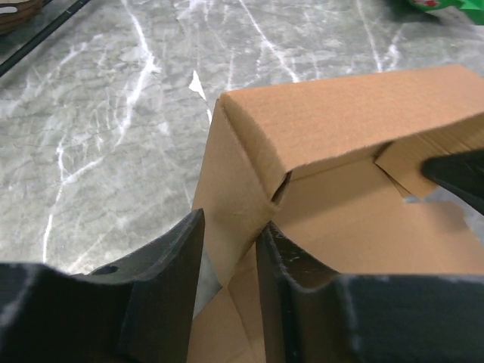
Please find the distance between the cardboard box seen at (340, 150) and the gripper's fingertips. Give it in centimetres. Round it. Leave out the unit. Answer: 6
